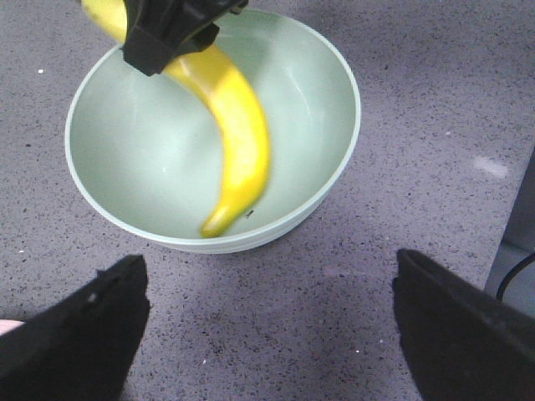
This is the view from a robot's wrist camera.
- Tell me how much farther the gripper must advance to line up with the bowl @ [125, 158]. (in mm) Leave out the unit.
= 201
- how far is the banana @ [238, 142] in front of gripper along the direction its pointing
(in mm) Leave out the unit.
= 199
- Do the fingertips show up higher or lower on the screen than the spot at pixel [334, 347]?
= higher
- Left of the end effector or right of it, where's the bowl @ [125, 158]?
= left
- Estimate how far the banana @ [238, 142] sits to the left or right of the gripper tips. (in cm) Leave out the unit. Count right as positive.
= -1.9
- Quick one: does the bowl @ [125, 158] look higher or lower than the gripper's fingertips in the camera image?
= higher
